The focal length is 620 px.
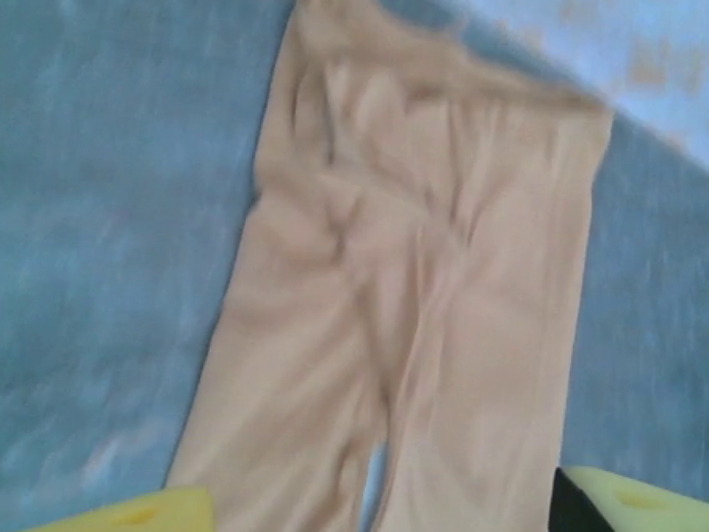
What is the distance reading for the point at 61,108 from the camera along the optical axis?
0.252 metres

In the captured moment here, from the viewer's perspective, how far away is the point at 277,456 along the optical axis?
0.922 ft

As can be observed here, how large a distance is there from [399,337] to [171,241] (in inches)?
4.76

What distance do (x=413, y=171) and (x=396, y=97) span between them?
39mm

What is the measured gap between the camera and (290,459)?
0.931ft

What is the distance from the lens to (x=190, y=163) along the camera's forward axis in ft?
0.895

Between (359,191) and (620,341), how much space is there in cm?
20.0

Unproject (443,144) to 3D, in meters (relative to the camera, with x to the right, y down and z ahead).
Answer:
(0.048, -0.064, 0.327)

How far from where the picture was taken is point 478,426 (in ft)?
1.085

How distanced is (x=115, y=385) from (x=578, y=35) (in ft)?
1.025

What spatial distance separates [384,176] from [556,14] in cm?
14.4

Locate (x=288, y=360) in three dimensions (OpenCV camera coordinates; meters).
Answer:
(-0.030, 0.044, 0.287)

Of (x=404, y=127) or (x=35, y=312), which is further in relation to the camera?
(x=404, y=127)

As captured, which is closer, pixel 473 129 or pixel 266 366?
pixel 266 366

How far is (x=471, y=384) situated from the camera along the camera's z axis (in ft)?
1.084

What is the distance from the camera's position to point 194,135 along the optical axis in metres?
0.274

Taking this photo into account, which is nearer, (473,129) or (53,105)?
(53,105)

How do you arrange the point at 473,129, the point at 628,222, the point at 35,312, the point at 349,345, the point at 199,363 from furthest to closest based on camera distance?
the point at 628,222 → the point at 473,129 → the point at 349,345 → the point at 199,363 → the point at 35,312

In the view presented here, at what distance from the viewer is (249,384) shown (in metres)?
0.278

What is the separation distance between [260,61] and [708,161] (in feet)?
1.064

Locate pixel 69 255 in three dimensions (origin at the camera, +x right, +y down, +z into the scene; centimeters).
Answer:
(-11.5, -0.4, 25.0)

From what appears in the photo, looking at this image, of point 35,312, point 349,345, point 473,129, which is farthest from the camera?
point 473,129

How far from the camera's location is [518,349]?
1.132ft
